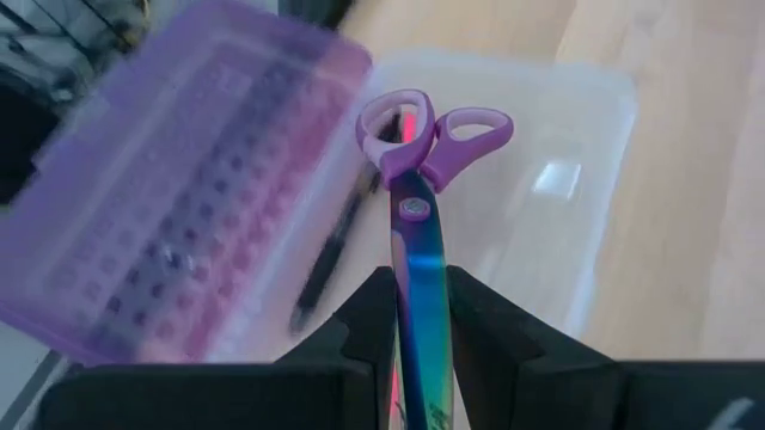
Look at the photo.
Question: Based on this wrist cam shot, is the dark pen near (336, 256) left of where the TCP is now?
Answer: Yep

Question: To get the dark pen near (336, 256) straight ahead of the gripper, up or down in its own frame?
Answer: Down

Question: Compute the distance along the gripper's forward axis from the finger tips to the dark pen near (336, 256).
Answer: Roughly 9.0 cm

